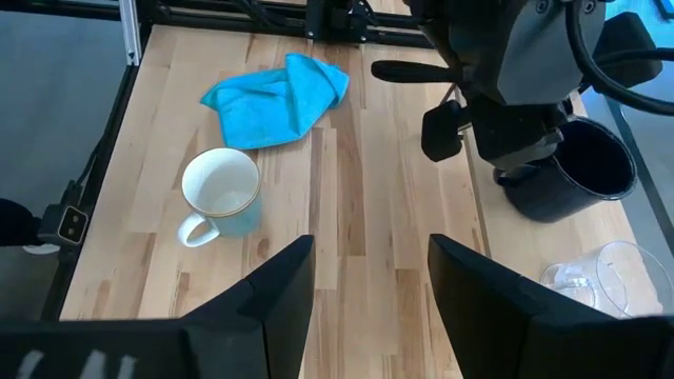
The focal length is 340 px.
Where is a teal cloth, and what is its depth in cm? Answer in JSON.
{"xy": [270, 103], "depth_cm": 60.1}
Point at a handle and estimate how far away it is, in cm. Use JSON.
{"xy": [195, 219], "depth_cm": 41.4}
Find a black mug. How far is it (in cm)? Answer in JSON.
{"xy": [586, 175], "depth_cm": 39.7}
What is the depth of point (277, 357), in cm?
6.7
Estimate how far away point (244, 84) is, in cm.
62.1
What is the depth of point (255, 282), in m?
0.073
